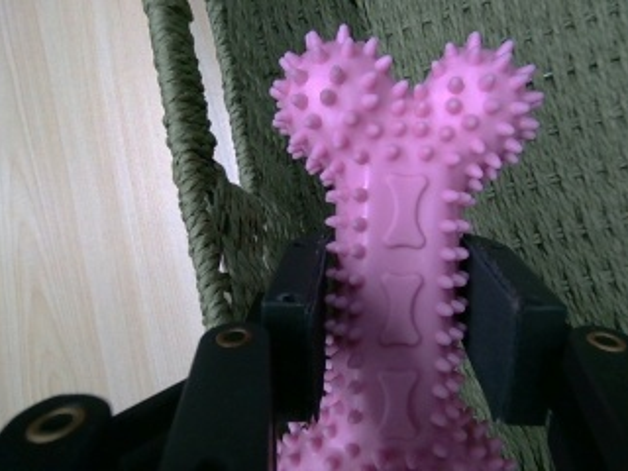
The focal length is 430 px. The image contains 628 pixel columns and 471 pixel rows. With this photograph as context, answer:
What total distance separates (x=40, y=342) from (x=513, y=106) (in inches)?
11.59

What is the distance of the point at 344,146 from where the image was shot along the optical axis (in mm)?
81

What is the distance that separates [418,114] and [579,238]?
6.21 inches

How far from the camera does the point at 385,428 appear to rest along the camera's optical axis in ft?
0.256

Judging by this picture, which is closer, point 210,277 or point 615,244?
point 210,277

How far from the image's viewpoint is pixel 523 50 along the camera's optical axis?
0.204 metres

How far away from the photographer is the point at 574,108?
0.644 ft

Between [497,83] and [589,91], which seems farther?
[589,91]

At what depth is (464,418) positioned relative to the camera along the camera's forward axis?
8.0cm

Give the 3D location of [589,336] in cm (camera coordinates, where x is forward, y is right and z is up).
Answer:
(6.3, 4.3, -1.6)

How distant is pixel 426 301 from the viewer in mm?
79

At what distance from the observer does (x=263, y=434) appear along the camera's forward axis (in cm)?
5.0

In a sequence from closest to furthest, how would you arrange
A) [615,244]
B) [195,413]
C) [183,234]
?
1. [195,413]
2. [615,244]
3. [183,234]

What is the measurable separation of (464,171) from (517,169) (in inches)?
5.62

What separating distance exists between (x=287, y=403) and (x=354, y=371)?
1.5 cm

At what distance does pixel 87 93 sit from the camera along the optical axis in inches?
10.84

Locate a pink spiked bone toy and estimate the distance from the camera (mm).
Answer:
(397,244), 79 mm

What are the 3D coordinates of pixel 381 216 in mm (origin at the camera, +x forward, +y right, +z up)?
(80, 13, 4)
